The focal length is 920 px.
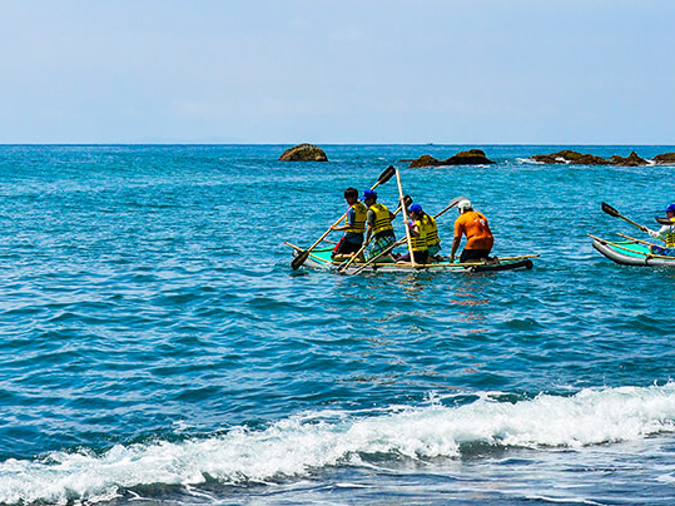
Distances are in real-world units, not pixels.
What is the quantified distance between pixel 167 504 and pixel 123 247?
775 inches

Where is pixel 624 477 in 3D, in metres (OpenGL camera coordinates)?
(2.56, -2.01, -8.04)

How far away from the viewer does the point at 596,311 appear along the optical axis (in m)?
16.5

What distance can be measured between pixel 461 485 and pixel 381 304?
9576mm

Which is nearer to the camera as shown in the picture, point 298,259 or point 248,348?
point 248,348

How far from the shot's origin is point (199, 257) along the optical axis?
80.9 feet

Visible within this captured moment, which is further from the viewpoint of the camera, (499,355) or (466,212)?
(466,212)

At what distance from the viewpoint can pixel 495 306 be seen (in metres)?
16.9

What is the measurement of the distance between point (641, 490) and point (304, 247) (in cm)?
2140

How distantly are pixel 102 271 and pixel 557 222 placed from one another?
1968 cm

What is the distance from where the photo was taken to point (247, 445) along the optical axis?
9246 mm

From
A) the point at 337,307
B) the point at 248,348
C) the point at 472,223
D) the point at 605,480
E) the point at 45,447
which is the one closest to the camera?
the point at 605,480

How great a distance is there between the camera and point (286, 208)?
146 ft

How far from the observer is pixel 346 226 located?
72.9 feet

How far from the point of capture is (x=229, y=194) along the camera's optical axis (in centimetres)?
5379

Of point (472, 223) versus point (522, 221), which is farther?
point (522, 221)

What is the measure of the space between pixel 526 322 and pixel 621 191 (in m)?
44.5

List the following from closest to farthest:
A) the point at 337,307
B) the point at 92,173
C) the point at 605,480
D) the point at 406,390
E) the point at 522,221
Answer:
1. the point at 605,480
2. the point at 406,390
3. the point at 337,307
4. the point at 522,221
5. the point at 92,173

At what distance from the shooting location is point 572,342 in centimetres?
1385

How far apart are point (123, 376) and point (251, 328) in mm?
3378

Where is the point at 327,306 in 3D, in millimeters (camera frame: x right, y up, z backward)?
(-181, -1011, -17512)

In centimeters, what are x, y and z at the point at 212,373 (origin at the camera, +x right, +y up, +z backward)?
(-164, -160, -1232)

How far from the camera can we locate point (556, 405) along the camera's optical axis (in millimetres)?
10290
